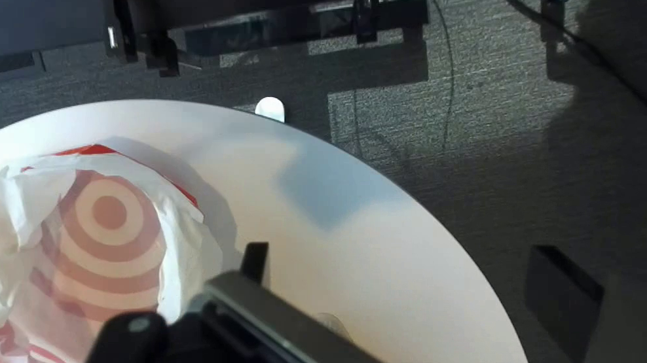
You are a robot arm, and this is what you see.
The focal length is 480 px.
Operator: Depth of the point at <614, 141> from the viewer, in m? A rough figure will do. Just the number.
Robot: 1.3
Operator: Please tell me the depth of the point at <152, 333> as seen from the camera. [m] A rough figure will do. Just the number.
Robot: 0.1
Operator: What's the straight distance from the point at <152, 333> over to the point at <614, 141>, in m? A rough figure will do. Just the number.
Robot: 1.4
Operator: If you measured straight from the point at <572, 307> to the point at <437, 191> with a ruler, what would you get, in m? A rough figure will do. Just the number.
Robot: 1.2
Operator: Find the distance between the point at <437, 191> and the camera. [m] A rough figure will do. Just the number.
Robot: 1.4
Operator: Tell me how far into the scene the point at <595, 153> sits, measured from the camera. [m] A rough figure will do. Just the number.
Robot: 1.3
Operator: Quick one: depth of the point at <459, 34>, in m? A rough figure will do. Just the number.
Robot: 1.3
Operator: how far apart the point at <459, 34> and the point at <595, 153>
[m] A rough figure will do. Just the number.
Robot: 0.5
